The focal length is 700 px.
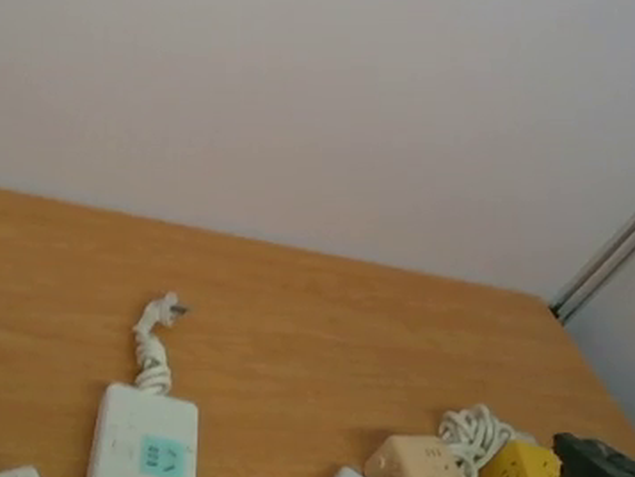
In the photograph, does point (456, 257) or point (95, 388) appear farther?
point (456, 257)

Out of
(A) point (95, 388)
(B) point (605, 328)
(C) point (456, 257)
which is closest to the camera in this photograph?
(A) point (95, 388)

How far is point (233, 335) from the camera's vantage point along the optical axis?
70.0 centimetres

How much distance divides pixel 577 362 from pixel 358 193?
39.4 centimetres

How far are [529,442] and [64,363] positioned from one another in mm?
444

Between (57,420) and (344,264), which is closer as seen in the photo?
(57,420)

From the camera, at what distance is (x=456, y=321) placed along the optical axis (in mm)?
917

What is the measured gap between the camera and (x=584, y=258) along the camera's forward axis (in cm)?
105.2

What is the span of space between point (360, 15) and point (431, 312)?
395 mm

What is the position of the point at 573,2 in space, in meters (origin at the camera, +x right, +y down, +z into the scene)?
(0.261, -0.243, 0.746)

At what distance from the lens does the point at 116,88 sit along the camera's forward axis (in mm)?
661

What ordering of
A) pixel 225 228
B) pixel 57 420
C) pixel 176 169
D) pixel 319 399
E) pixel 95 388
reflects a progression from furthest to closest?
pixel 225 228
pixel 176 169
pixel 319 399
pixel 95 388
pixel 57 420

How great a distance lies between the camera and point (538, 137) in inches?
34.09

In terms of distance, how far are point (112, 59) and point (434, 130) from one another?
371 millimetres

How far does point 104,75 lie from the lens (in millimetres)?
649

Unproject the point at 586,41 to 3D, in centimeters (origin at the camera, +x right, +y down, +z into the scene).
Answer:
(28.7, -21.3, 78.6)

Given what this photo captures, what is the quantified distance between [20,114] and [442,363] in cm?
54.1

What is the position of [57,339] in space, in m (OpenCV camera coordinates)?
(-0.228, 0.088, 0.588)

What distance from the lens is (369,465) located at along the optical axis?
0.634 meters

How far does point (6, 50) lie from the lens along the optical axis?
0.604m

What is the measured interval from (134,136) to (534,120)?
463 mm

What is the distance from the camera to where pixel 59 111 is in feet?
2.166

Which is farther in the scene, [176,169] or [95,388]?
[176,169]
